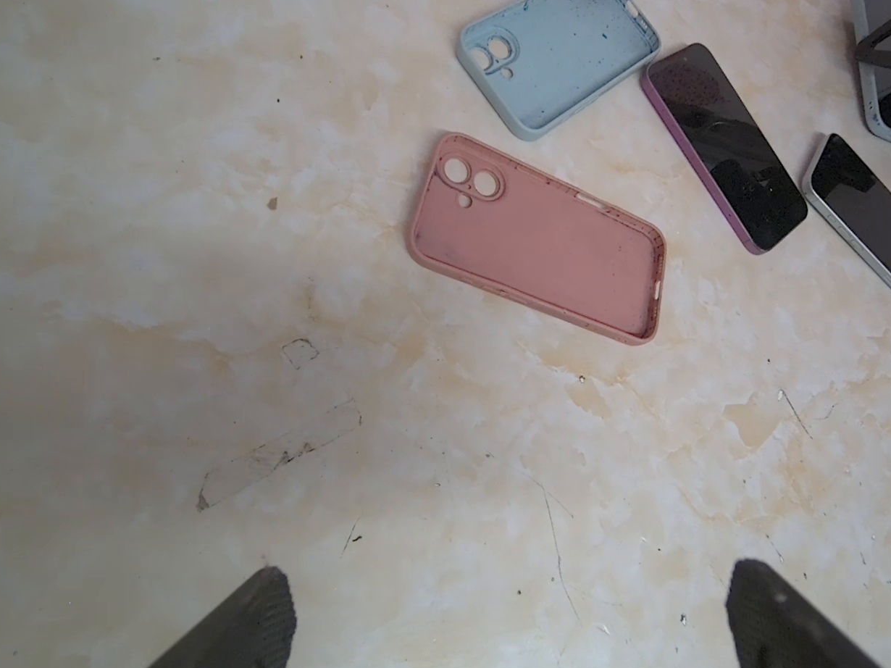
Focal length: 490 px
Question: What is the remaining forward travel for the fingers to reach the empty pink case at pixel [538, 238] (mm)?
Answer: 207 mm along the approach axis.

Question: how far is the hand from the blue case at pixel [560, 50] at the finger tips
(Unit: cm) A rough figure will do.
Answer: 32 cm from the fingertips.

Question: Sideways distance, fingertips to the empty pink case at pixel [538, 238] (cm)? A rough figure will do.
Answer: Estimate: 2 cm right.

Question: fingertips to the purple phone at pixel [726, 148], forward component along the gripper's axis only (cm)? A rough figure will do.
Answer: 30 cm ahead.

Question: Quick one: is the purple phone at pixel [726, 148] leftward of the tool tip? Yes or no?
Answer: No

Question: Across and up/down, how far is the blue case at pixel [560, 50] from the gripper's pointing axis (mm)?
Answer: It's 38 mm right and 93 mm up in the gripper's frame.

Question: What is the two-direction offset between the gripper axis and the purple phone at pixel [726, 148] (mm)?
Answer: Go 159 mm right and 36 mm up.

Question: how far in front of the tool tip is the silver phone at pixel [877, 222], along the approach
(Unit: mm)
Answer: Roughly 310 mm ahead of the tips.

